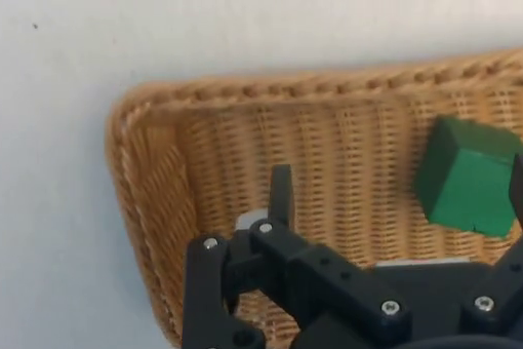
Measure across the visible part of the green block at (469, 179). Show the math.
Physical size ~ 6.7 cm
Edge pixels: (457, 228), (483, 124)
Apparent size = sqrt((483 - 457)**2 + (228 - 124)**2) = 107 px
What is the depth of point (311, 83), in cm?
31.9
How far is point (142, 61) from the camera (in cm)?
36.6
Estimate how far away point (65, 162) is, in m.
0.402
